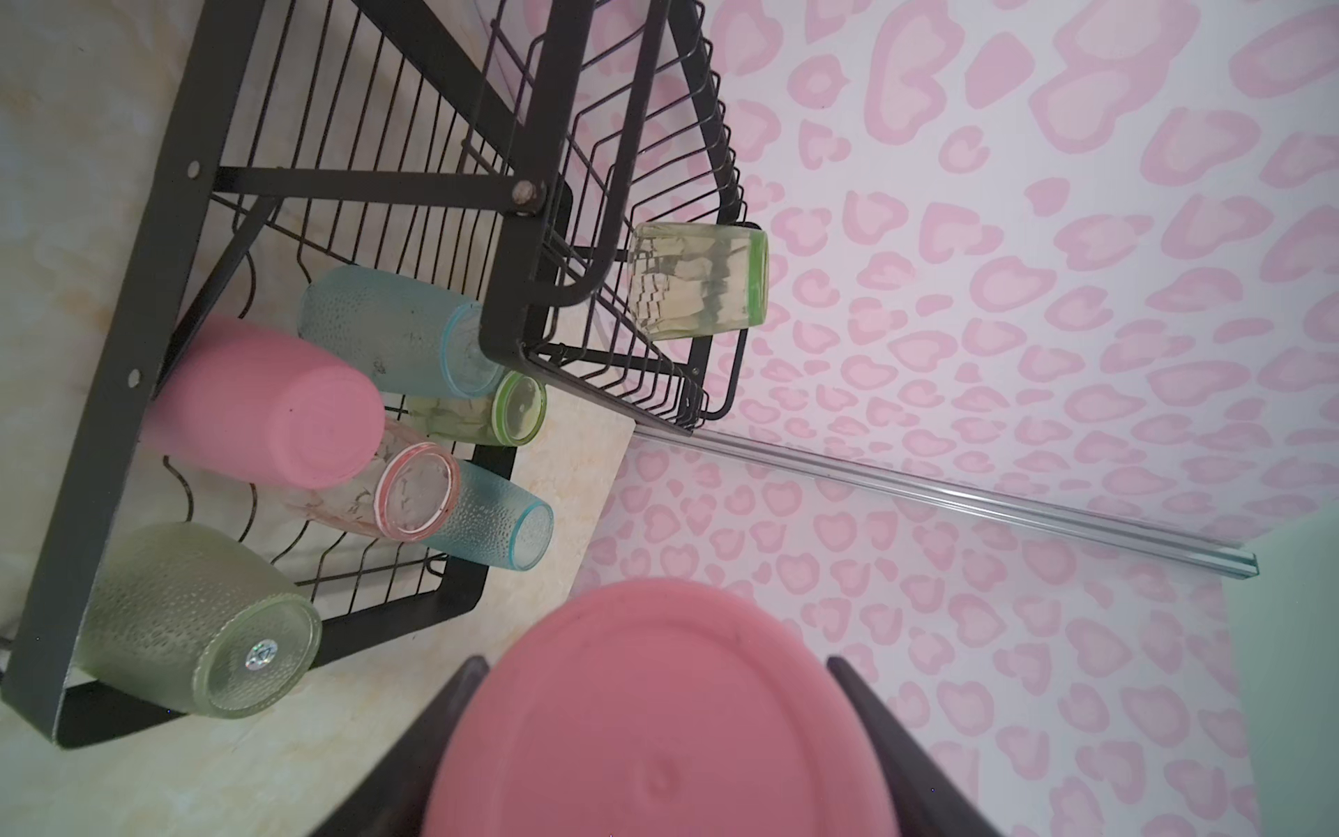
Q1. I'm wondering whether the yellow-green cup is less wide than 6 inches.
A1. Yes.

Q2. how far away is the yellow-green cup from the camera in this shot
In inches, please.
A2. I'd say 12.8 inches.

